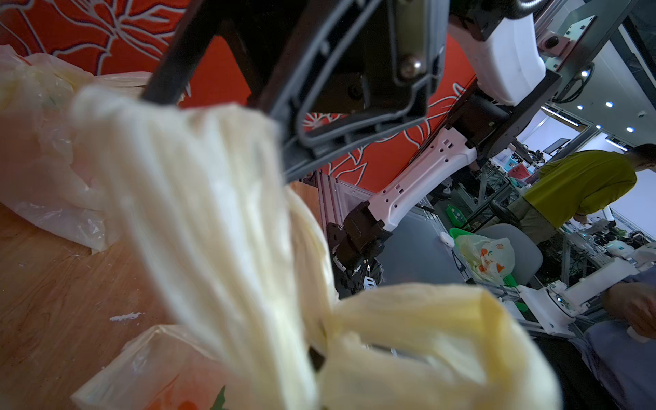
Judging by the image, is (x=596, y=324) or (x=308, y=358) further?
(x=596, y=324)

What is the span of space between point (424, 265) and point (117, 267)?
67.4 cm

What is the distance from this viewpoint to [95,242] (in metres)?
0.302

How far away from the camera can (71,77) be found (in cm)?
26.0

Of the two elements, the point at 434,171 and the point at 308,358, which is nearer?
the point at 308,358

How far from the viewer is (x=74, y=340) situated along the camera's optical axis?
0.247 metres

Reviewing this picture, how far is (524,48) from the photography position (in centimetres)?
23.3

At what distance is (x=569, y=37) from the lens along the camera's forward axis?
51.4cm

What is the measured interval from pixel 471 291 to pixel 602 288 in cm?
96.8

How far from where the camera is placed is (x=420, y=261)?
67.8 centimetres

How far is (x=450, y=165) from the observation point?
38.7cm

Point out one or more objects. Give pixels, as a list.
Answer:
- yellow-green shirt [578,188]

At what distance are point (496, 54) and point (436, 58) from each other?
0.646 ft

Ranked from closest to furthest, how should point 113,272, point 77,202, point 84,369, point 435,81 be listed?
point 435,81 < point 84,369 < point 77,202 < point 113,272

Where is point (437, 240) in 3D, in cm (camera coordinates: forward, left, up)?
(81.9, -37.6, -14.1)

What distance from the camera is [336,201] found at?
674 mm

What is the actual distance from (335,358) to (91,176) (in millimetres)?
362

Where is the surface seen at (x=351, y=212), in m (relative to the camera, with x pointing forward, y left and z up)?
(0.486, -0.042, -0.028)
